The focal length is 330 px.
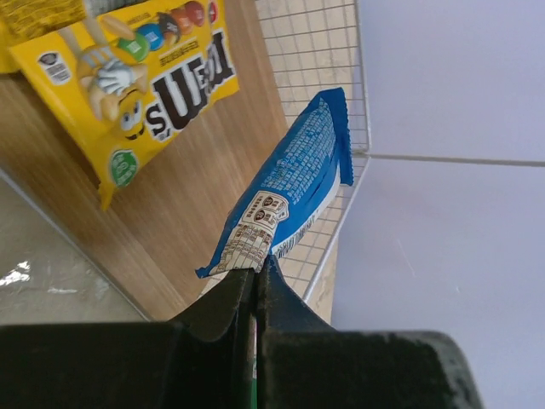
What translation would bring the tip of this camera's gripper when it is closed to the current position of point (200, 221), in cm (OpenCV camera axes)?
(-4.0, -1.6, 5.8)

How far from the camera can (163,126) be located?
0.15m

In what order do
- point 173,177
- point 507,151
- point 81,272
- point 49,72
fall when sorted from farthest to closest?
point 507,151, point 173,177, point 81,272, point 49,72

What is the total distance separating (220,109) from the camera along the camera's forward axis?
0.693 feet

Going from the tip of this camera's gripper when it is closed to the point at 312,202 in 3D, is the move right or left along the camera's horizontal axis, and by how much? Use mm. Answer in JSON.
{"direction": "right", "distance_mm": 24}

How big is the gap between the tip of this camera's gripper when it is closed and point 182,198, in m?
0.07

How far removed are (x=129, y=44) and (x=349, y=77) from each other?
0.17 m

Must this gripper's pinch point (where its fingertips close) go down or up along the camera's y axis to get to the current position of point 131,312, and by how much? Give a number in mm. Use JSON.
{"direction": "down", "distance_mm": 34}

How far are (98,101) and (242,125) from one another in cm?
12.5

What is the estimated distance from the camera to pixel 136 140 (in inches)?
5.44

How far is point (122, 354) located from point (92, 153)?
10.7 cm

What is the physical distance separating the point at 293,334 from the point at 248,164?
219 millimetres

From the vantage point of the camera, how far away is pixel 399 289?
50.7cm

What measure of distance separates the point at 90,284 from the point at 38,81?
9.9 centimetres

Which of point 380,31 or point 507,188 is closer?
point 507,188

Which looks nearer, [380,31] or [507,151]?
[507,151]

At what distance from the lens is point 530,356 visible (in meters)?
0.43

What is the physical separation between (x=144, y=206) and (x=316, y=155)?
0.09 metres

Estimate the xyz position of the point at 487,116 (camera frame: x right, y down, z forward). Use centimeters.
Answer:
(27.6, -12.0, 43.2)

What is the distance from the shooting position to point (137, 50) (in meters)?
0.13

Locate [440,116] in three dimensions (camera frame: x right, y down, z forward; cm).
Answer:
(22.6, -12.7, 45.9)

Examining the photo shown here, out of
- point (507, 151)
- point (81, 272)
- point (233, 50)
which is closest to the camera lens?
point (81, 272)

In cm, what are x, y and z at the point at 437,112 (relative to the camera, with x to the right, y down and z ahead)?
(22.3, -13.2, 46.1)

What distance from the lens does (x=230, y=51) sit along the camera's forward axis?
0.700 ft

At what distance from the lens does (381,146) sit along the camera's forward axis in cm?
50.0

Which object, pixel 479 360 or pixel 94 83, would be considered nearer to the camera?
pixel 94 83

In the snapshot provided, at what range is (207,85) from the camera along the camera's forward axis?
0.17 meters
